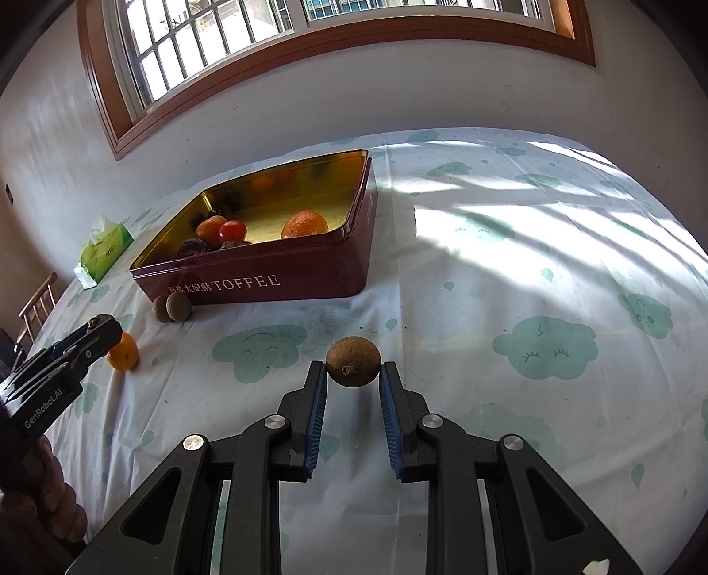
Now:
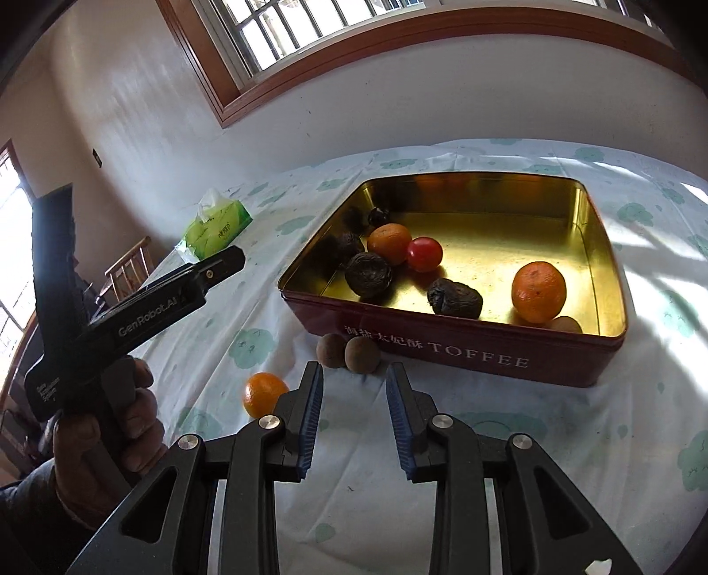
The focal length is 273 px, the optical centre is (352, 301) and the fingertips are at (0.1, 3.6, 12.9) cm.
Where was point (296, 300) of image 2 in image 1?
[140, 276]
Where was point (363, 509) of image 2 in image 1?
[172, 414]
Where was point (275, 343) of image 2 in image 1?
[133, 319]
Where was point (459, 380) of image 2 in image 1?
[242, 311]
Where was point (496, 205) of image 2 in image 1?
[313, 188]
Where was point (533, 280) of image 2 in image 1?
[293, 223]
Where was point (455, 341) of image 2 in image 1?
[226, 274]
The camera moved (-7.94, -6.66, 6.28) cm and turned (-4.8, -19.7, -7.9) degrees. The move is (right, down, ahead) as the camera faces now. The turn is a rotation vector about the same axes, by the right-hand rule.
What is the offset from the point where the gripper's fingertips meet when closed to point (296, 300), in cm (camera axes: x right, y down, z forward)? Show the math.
In image 1: (140, 276)
Lens distortion: too large to triangulate
Depth ≈ 19.3 cm
Right of the camera = (x − centre x) × depth ÷ focal length = (296 − 352) × 19.3 ÷ 273 = -4.0 cm
Down from the camera = (y − centre y) × depth ÷ focal length = (300 − 301) × 19.3 ÷ 273 = -0.1 cm
From the fingertips = (right, down, depth) − fingertips = (-4.0, -0.1, 19.3) − (0.1, 3.6, 12.9) = (-4.1, -3.7, 6.4) cm
If I closed now, would that point be between the fingertips? no
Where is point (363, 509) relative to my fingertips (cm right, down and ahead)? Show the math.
In image 1: (172, 414)
Lens distortion: too large to triangulate
Depth ≈ 12.0 cm
Right of the camera ≈ 0.6 cm
Down from the camera ≈ 11.7 cm
From the fingertips = (right, down, depth) − fingertips = (0.6, 11.7, 12.0) − (0.1, 3.6, 12.9) = (0.5, 8.1, -0.9) cm
If I closed now, would that point be between the fingertips? no
